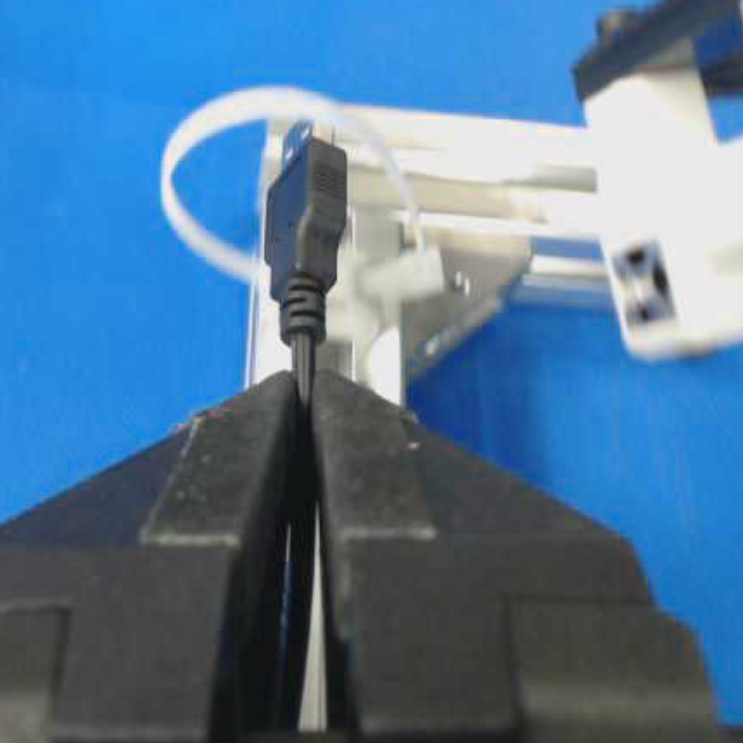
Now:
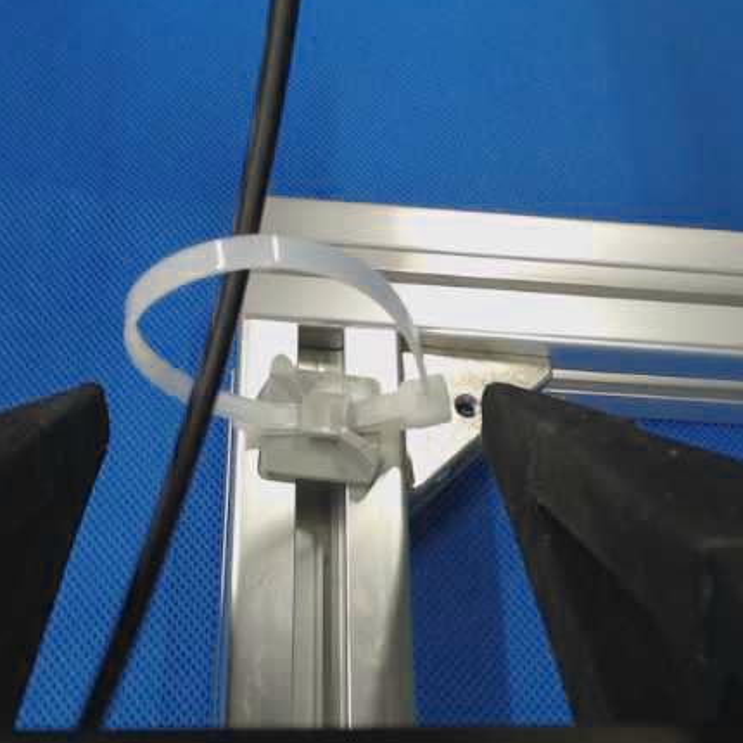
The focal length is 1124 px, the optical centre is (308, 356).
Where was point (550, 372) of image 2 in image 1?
[529, 262]
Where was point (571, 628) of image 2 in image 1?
moved
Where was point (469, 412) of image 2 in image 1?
[460, 287]
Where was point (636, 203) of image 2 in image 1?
hidden
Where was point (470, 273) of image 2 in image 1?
[464, 175]
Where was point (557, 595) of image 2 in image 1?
moved
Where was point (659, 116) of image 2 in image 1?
hidden
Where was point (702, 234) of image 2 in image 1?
hidden
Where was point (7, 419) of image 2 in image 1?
on the gripper
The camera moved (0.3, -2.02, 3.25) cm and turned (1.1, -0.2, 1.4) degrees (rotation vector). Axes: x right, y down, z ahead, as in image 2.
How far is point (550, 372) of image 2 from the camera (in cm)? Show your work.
Match in image 1: (529, 262)
Lens distortion: small
Without the rotation = (529, 262) rotated by (-1.1, 0.2, -1.4) degrees = (531, 278)
Parallax in y = 278 - 372 = -94 px
Pixels from centre = 278 - 356 = -78 px
Depth = (focal length * move down - pixels from centre * move ahead) / parallax = (1124 * (-2.02) - (-78) * 3.25) / (-94) = (-2270.48 - (-253.5)) / (-94) = -2016.98 / (-94) = 21.5 cm
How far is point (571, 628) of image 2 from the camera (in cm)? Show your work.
Match in image 1: it moved, so can't triangulate
Estimated depth ~ 12.8 cm
